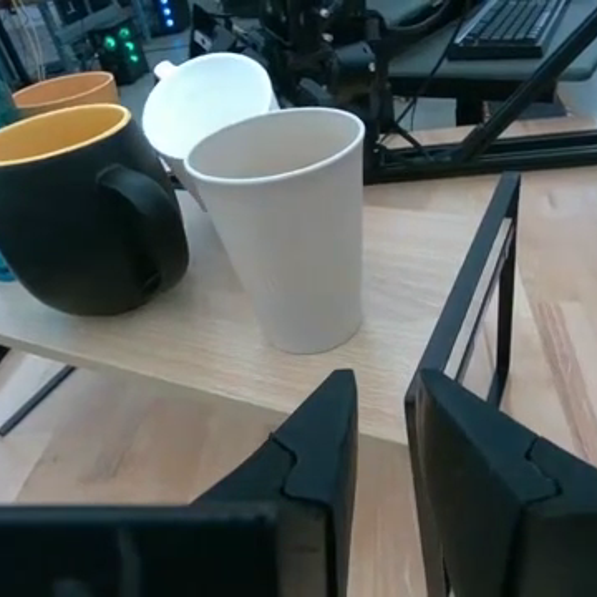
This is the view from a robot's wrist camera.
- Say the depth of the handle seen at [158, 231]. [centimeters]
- about 27.4 cm
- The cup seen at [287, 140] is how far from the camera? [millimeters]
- about 270 mm
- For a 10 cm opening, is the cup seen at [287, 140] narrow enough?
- yes
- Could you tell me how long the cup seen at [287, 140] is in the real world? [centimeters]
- about 11.9 cm
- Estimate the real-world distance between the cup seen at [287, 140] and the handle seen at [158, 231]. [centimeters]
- about 8.1 cm
